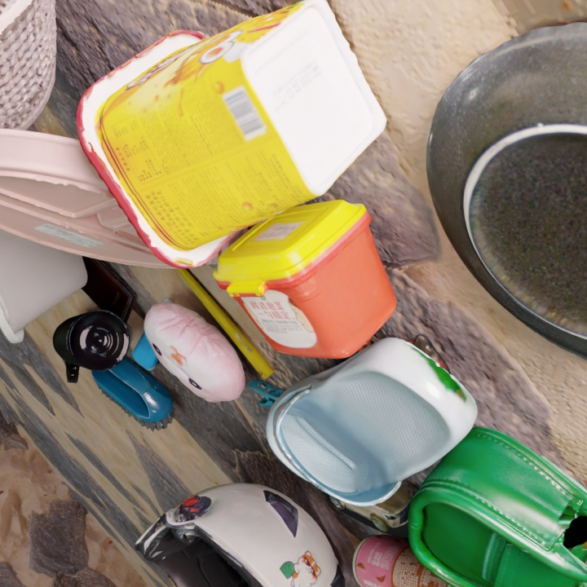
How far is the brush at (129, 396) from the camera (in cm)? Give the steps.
Opposite edges: (96, 370), (163, 428)
True size across the line of sight ≈ 11.6 cm
Apparent size = √((163 - 96)² + (428 - 370)²) = 89 px
Focal length ≈ 750 px
Depth = focal length · true size / apparent size = 750 · 11.6 / 89 = 97.8 cm
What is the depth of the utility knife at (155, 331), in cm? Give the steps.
Opposite edges: (171, 301), (145, 370)
True size across the line of sight ≈ 8.2 cm
Apparent size = √((171 - 145)² + (370 - 301)²) = 74 px
Depth = focal length · true size / apparent size = 750 · 8.2 / 74 = 83.1 cm
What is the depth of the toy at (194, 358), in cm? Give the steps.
Opposite edges: (148, 310), (241, 393)
True size across the line of sight ≈ 12.5 cm
Apparent size = √((241 - 148)² + (393 - 310)²) = 125 px
Depth = focal length · true size / apparent size = 750 · 12.5 / 125 = 75.0 cm
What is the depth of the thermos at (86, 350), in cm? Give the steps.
Opposite edges: (57, 354), (127, 326)
True size across the line of sight ≈ 9.4 cm
Apparent size = √((127 - 57)² + (354 - 326)²) = 75 px
Depth = focal length · true size / apparent size = 750 · 9.4 / 75 = 94.0 cm
